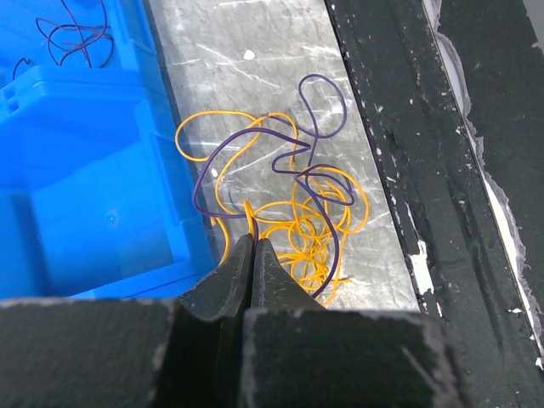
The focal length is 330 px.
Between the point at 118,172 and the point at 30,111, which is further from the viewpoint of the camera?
the point at 118,172

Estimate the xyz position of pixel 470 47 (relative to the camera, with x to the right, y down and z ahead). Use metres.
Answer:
(0.138, -0.110, 0.228)

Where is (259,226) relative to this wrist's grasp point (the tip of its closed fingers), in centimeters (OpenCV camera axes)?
(-0.4, 0.0, 13.7)

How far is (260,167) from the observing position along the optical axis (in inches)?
11.23

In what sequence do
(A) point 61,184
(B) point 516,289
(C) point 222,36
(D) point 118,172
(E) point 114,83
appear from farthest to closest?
(A) point 61,184
(D) point 118,172
(C) point 222,36
(E) point 114,83
(B) point 516,289

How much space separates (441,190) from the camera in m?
0.237

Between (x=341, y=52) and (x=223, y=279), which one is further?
(x=341, y=52)

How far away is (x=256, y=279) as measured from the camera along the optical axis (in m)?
0.099

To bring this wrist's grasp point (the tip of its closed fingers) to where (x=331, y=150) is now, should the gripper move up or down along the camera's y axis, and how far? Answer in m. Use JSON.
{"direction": "up", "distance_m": 0.062}

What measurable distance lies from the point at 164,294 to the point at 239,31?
229 millimetres

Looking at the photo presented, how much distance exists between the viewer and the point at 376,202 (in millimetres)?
254

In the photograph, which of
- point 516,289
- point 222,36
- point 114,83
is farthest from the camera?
point 222,36

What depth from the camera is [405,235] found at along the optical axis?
0.807ft

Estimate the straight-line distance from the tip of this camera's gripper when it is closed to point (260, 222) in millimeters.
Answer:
136

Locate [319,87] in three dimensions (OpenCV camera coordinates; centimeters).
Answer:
(3.9, -9.6, 26.8)

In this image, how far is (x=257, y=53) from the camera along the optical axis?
286 millimetres

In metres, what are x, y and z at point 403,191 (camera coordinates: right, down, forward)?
(0.098, -0.011, 0.246)

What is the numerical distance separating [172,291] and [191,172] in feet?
0.369

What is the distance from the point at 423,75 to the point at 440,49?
19 millimetres

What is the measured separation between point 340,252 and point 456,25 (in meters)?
0.183

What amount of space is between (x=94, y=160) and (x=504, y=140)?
35.9 cm

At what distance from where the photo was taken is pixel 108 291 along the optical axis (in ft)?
0.682

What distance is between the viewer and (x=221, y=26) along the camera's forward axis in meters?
0.297

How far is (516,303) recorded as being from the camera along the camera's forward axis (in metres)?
0.221

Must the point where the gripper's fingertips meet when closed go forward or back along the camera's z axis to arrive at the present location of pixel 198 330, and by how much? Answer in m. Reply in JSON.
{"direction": "back", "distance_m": 0.107}

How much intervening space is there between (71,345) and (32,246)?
0.413 m

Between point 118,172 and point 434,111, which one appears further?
point 118,172
